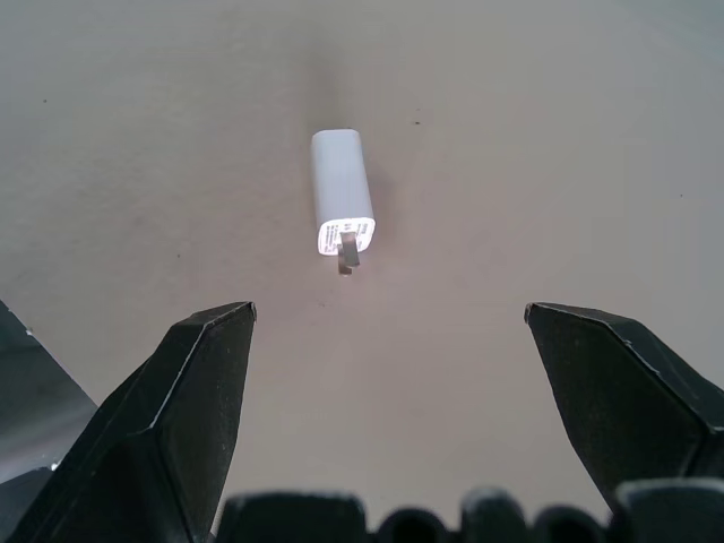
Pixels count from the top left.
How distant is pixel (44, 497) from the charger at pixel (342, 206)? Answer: 15.7 centimetres
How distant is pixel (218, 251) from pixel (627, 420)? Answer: 18.8 centimetres
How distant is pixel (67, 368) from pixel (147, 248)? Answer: 6.4 centimetres
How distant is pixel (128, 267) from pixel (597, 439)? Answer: 20.5 centimetres
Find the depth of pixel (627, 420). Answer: 6.9 centimetres
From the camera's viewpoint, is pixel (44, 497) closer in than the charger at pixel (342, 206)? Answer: Yes
